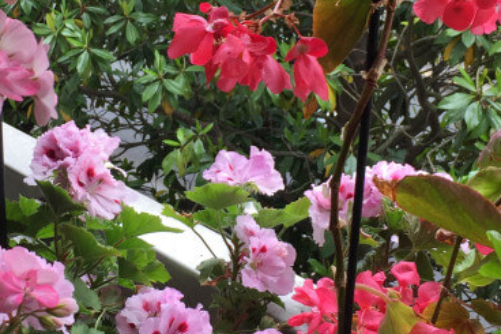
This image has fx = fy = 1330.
Looking at pixel column 357, row 8 and pixel column 255, row 232, what sits nearer the lens is pixel column 357, row 8.
The depth of the begonia flower cluster at column 247, row 53 is 106.2 centimetres.
Between the black plant stake and pixel column 81, row 176, the lens is nearest to the black plant stake.
The black plant stake at column 360, row 162 and the begonia flower cluster at column 247, row 53 are 13.5 centimetres apart.
The distance from the camera to pixel column 428, row 201 is 98.4 centimetres.
The distance of pixel column 357, row 8 from pixel column 81, row 176 is about 52.4 centimetres.
The straight-line distance between pixel column 255, row 232 and pixel column 428, row 201 is 50.6 centimetres.
